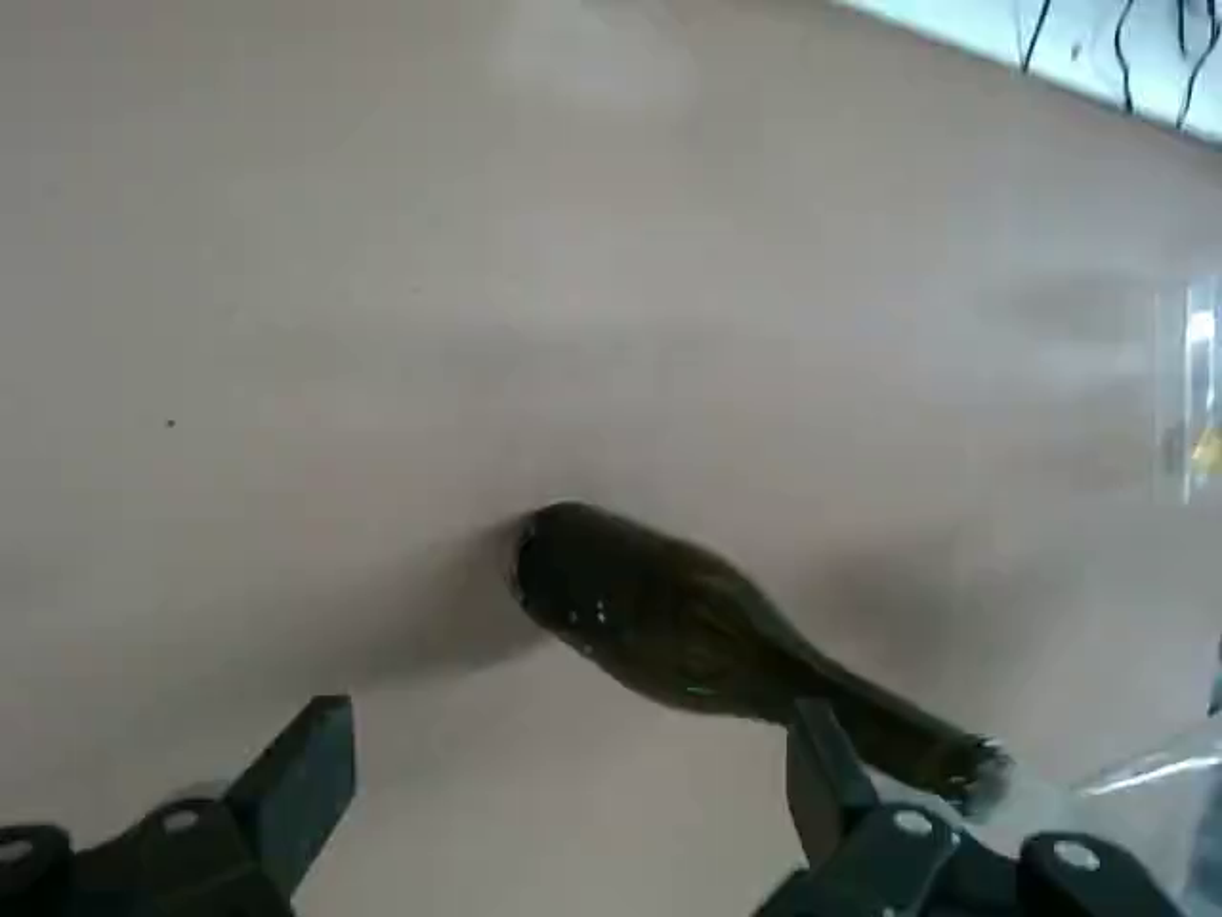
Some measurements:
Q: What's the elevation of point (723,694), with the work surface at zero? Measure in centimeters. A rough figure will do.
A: It's 17 centimetres up.
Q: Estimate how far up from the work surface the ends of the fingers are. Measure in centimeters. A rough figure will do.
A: The tips are 29 centimetres up.
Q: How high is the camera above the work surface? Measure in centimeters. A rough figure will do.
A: It's 42 centimetres up.
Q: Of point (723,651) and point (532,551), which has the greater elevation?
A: It's point (723,651).
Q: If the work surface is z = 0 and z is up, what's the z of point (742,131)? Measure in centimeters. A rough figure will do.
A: It's 0 centimetres up.
